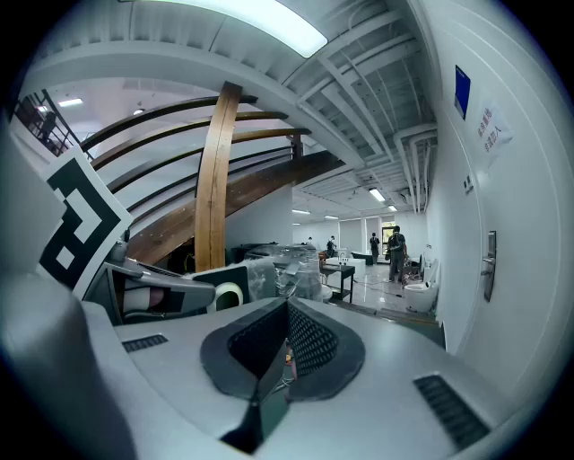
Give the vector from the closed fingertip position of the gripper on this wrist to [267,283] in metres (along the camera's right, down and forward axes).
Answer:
(-0.030, 0.048, 0.146)

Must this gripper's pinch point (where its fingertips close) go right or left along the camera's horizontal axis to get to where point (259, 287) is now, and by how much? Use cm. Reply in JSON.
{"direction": "left", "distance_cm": 4.3}

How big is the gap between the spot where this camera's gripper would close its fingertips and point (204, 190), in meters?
0.692

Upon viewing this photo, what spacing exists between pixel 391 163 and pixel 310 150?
3.114 meters

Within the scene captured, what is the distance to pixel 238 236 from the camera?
6.710 ft

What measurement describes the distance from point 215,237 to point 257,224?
1678 millimetres

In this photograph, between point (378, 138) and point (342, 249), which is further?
point (342, 249)

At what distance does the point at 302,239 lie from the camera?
4.940 metres

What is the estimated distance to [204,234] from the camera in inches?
23.66

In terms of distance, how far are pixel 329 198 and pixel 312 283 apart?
11.613 feet

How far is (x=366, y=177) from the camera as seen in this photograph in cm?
281.5

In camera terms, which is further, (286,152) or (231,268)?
(286,152)

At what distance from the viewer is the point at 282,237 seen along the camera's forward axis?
2.653 m

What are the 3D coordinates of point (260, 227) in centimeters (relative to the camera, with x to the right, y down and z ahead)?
(-45.6, -6.3, 232.5)

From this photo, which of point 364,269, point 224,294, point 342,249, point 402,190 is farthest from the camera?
point 342,249

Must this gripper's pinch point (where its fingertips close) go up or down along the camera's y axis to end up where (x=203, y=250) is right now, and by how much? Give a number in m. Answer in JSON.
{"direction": "down", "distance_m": 0.038}

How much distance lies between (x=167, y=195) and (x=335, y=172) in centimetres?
275.6

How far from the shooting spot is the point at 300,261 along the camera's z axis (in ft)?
3.714

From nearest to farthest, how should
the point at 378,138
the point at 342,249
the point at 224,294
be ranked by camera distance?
the point at 224,294 < the point at 378,138 < the point at 342,249

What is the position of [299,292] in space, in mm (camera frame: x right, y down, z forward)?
(104, 518, 1092)

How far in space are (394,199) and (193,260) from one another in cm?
514.9

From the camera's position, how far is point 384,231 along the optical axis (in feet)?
15.123

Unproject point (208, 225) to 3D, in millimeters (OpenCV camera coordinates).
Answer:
(-385, -31, 614)

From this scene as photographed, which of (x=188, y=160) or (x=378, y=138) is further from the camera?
(x=188, y=160)

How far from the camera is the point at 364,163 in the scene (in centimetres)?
188.1

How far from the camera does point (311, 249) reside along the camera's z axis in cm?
130.0

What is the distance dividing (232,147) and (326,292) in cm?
277.2
